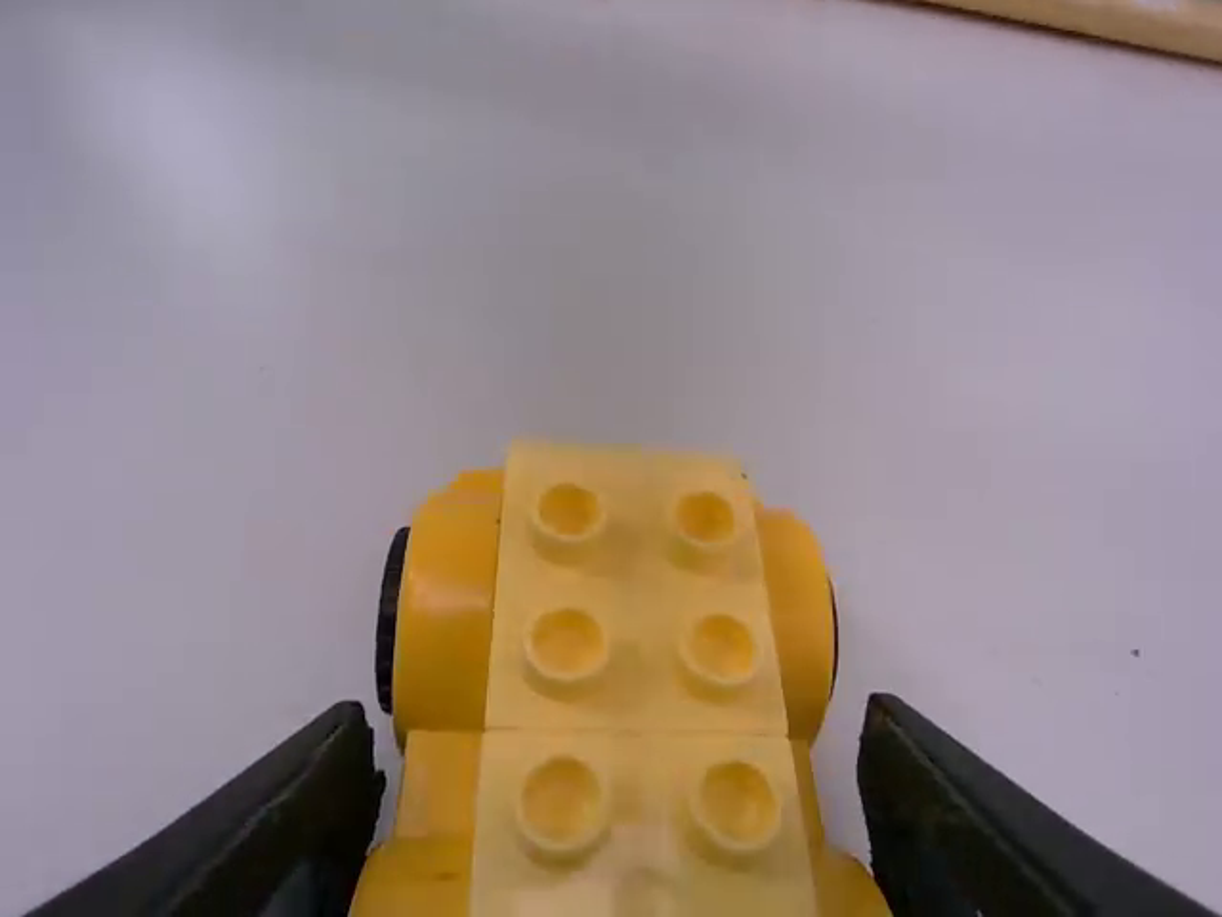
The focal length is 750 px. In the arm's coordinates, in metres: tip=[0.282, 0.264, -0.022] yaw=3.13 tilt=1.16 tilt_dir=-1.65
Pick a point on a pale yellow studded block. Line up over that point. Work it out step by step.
Pale yellow studded block: at (631, 612)
Spot straight below the gripper: (618, 742)
Gap right in the picture: about -0.002 m
Gap up in the picture: about 0.004 m
Picture right, in the arm's axes = (cos(yaw), sin(yaw)) = (cos(3.13), sin(3.13)) = (-1.000, 0.012)
Picture up, in the arm's axes = (-sin(yaw), cos(yaw)) = (-0.012, -1.000)
Move = gap right * picture right + gap up * picture up = -0.002 * (-1.000, 0.012) + 0.004 * (-0.012, -1.000) = (0.002, -0.004) m
New position = tip + move = (0.282, 0.264) + (0.002, -0.004) = (0.284, 0.260) m
Distance to move = sqrt(0.002^2 + (-0.004)^2) = 0.004 m
Already lined up (within 0.02 m)? 0.004 < 0.02, so yes
